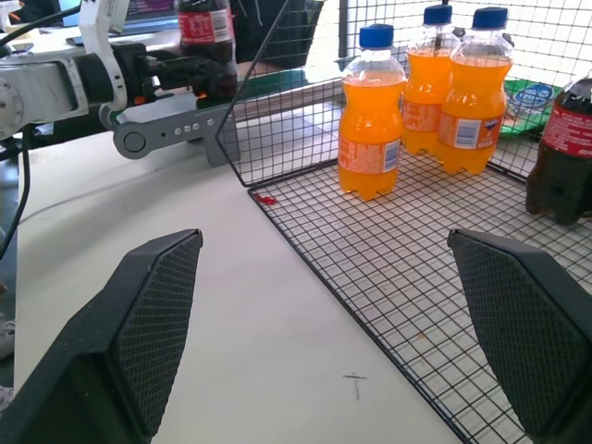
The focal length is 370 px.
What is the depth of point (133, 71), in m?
0.384
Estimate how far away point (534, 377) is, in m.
0.068
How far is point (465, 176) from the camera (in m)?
0.413
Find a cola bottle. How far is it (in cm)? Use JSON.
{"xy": [560, 179], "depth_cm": 30.5}
